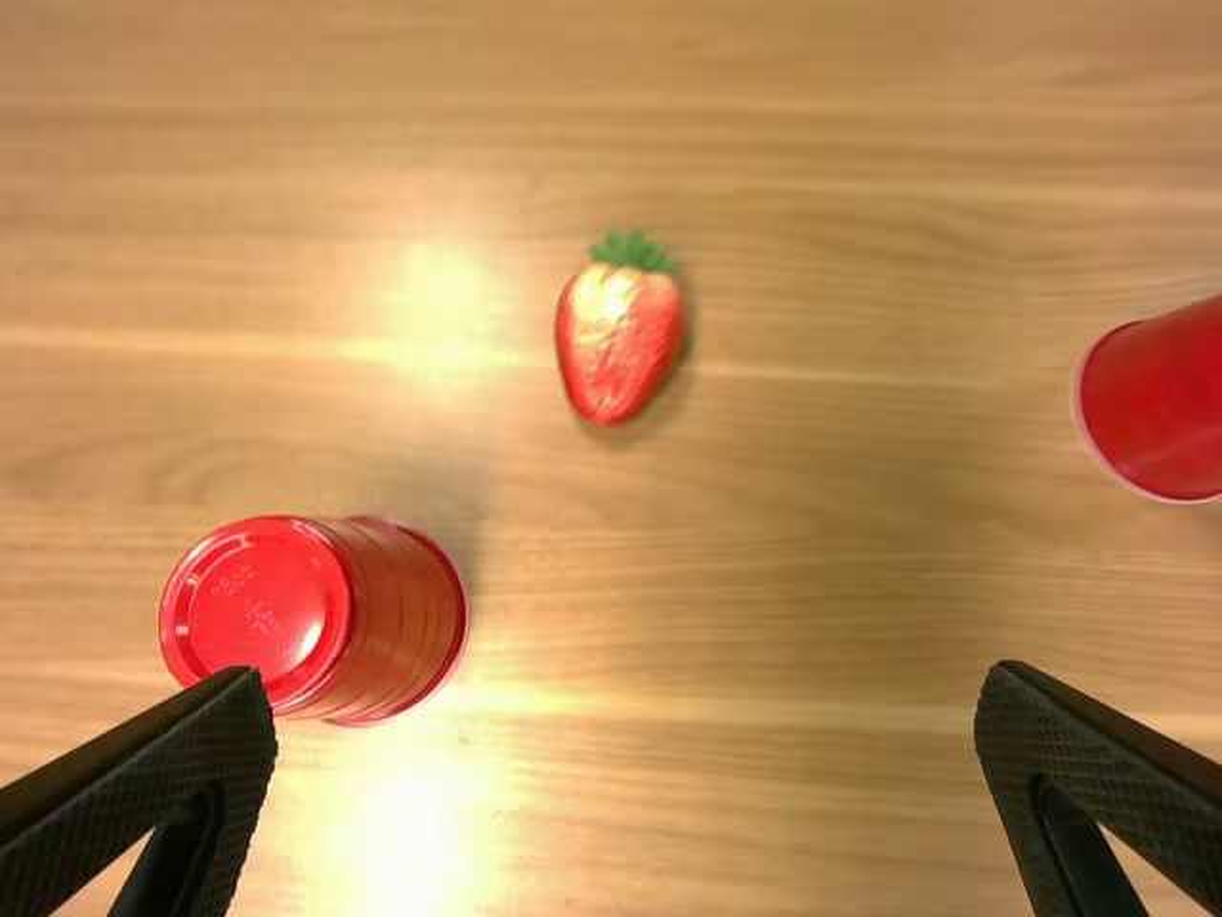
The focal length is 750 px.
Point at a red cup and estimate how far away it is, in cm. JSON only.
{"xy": [346, 610], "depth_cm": 23.6}
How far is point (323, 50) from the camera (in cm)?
40.8
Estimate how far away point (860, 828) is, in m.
0.33
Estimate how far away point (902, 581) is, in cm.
35.2
